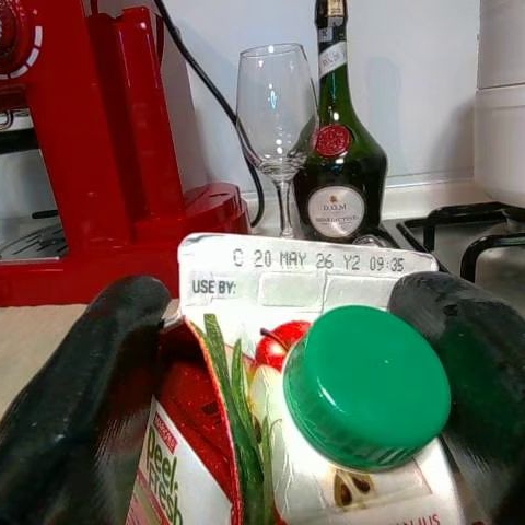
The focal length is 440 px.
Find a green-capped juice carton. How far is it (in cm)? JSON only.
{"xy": [318, 378], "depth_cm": 6.9}
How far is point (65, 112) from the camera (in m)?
0.34
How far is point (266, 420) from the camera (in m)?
0.08
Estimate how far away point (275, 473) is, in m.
0.07
